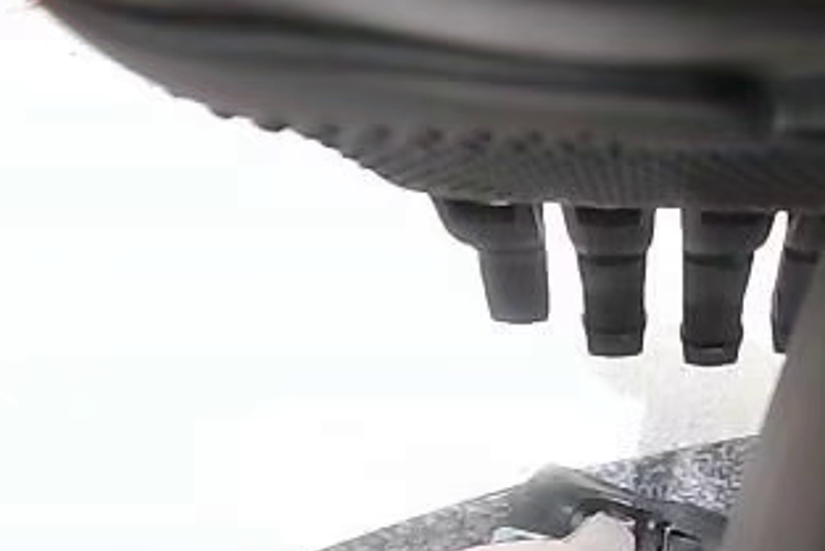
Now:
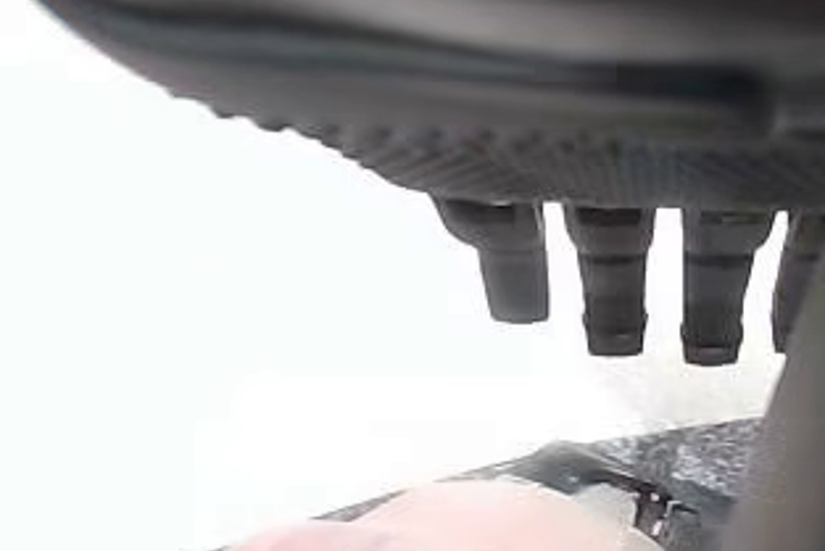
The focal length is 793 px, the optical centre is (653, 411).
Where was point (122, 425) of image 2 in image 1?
[111, 470]
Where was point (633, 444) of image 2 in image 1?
[630, 467]
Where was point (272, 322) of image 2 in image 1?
[258, 359]
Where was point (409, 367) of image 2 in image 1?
[399, 399]
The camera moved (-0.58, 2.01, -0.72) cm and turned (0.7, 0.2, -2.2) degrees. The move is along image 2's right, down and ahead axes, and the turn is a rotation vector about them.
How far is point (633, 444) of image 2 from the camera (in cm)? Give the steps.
Same point in image 1: (630, 467)
Lens distortion: small
With the camera's turn undone = (630, 467) rotated by (-0.7, -0.2, 2.2) degrees = (625, 476)
Parallax in y = 476 - 444 = 32 px
Pixels from centre = 476 - 411 = 65 px
Depth = (focal length × move down - pixels from centre × move ahead) / parallax = (793 × 2.01 - 65 × (-0.72)) / 32 = (1593.93 - (-46.8)) / 32 = 1640.73 / 32 = 51.3 cm
